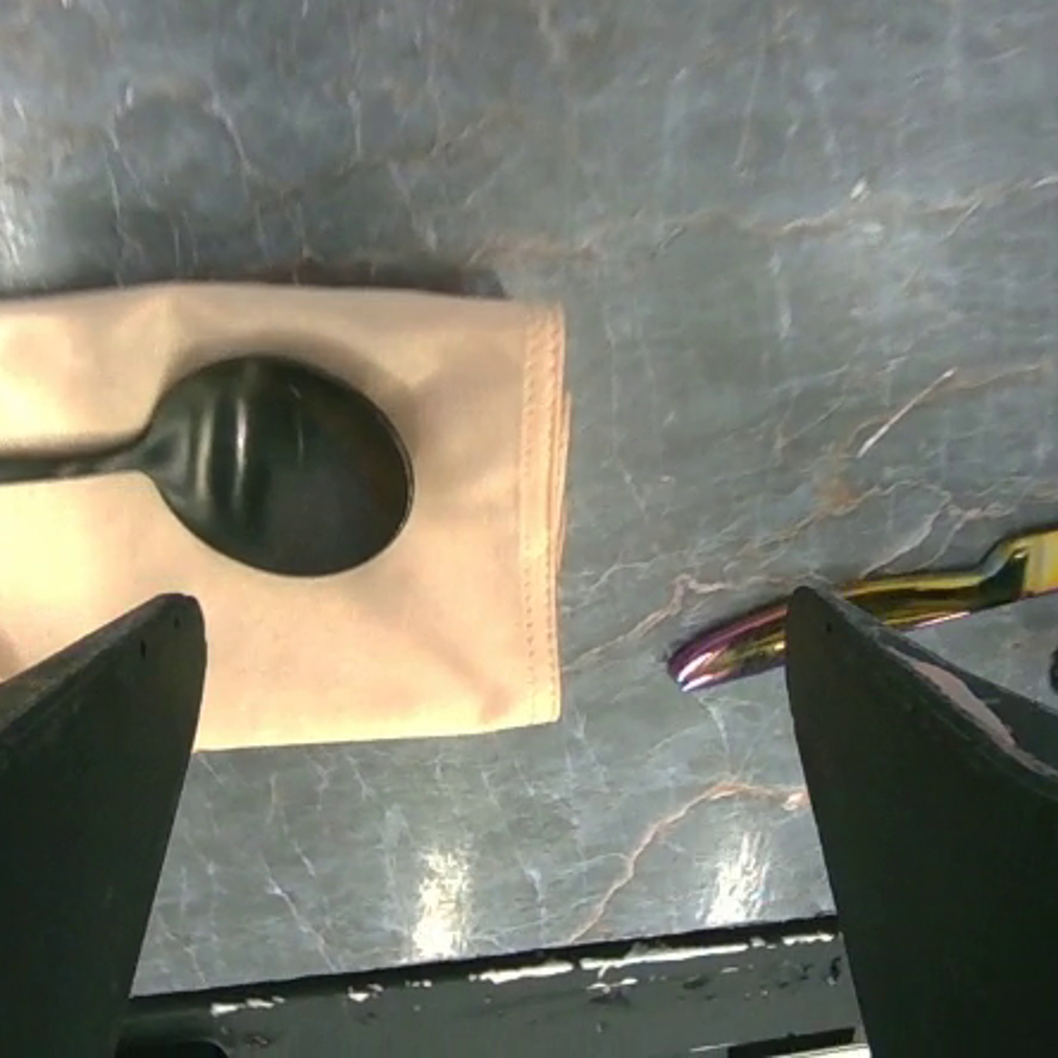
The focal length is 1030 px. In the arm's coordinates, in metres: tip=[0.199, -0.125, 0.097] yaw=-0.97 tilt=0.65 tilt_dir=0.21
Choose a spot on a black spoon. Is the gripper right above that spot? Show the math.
Black spoon: pixel (272, 456)
Spot straight below the gripper: (406, 501)
Error right in the image ≈ -0.025 m
Error up in the image ≈ 0.010 m
Image right, in the arm's axes = (cos(yaw), sin(yaw)) = (cos(-0.97), sin(-0.97)) = (0.565, -0.825)
Image up, in the arm's axes = (-sin(yaw), cos(yaw)) = (0.825, 0.565)
Move = error right × image right + error up × image up = -0.025 × (0.565, -0.825) + 0.010 × (0.825, 0.565) = (-0.006, 0.026) m
Target = tip + move = (0.199, -0.125) + (-0.006, 0.026) = (0.193, -0.099) m
Distance to move = √((-0.006)² + 0.026²) = 0.027 m
Lined up (within 0.02 m)? 0.027 ≥ 0.02, so no
